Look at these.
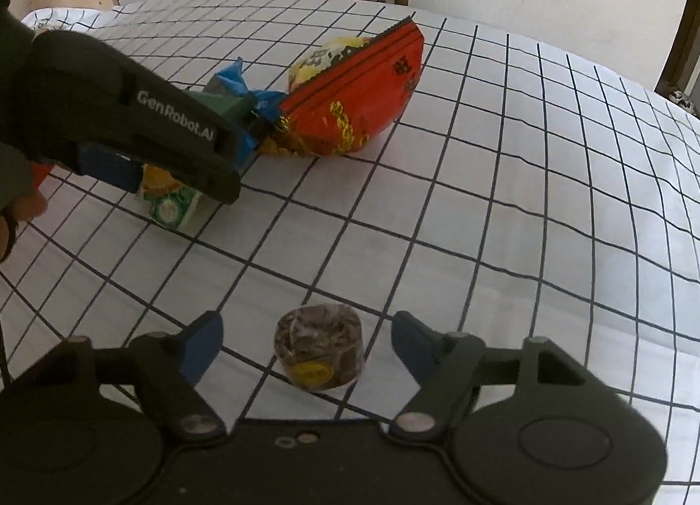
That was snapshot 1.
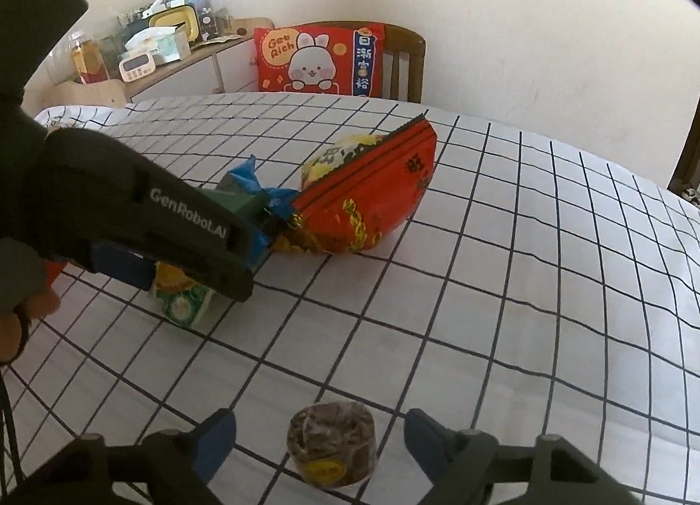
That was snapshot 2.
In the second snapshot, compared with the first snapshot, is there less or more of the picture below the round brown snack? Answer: Less.
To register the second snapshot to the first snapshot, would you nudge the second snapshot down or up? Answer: Up.
